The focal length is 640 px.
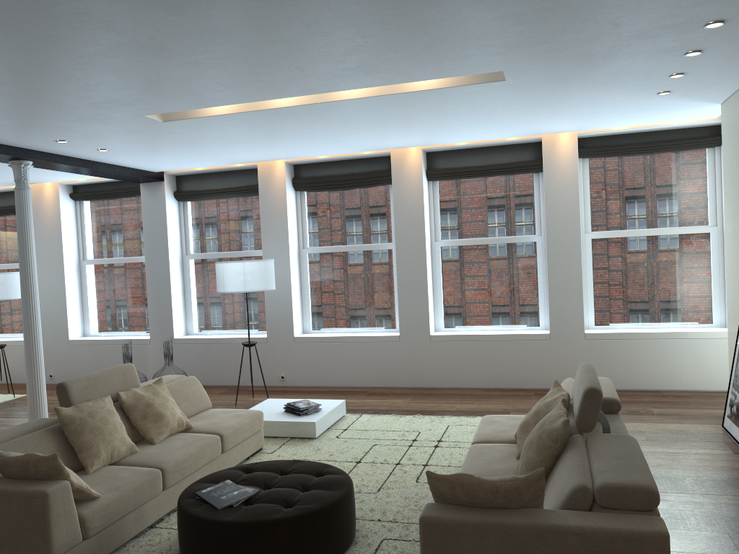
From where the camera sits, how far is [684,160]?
294 inches

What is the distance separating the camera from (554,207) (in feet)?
24.8

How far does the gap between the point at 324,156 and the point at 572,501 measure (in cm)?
626

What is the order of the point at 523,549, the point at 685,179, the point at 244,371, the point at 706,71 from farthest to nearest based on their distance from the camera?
the point at 244,371 > the point at 685,179 > the point at 706,71 > the point at 523,549

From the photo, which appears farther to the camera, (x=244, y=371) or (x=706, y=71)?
(x=244, y=371)

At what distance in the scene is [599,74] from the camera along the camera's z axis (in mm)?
4838

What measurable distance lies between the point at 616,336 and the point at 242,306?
4.97m

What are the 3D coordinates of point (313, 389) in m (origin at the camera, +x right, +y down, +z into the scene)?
(-0.73, 1.47, 8.33)

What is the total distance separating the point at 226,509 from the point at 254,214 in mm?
5952

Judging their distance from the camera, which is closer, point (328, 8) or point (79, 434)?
point (328, 8)

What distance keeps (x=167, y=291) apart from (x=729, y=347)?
22.8 ft

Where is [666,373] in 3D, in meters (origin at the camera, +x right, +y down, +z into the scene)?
(3.39, 1.10, 7.30)

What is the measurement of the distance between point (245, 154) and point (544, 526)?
19.8ft

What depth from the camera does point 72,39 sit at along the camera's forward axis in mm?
3535

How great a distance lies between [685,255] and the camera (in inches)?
295

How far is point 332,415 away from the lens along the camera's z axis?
21.1 feet

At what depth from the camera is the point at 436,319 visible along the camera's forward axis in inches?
328

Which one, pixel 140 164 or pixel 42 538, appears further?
pixel 140 164

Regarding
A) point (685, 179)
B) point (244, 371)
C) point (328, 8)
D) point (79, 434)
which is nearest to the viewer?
point (328, 8)

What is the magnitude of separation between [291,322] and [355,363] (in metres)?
1.02

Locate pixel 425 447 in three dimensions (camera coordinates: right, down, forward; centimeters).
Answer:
(49, 149, 557)

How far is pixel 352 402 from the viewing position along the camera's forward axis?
24.7ft

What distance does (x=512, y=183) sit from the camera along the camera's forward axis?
8.03m
